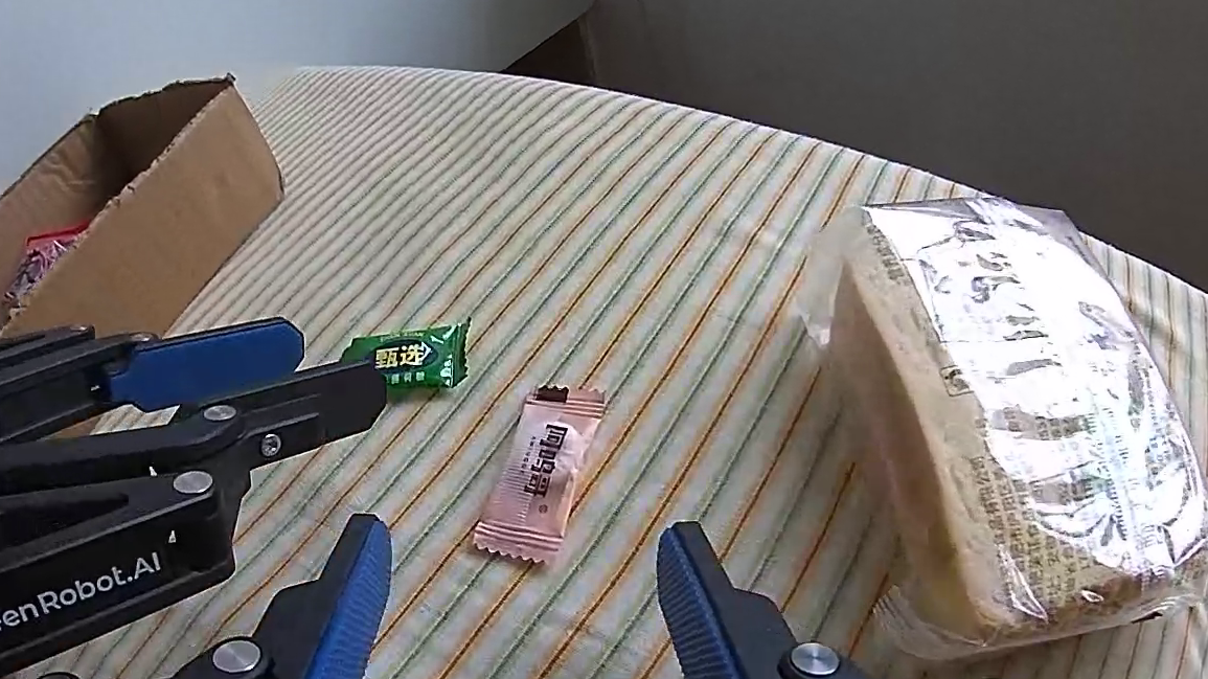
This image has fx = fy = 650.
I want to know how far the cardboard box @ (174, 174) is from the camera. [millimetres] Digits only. 222
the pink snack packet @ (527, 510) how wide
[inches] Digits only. 0.8
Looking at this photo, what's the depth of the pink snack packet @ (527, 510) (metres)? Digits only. 0.156
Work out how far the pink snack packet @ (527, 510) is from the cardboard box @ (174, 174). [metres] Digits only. 0.190
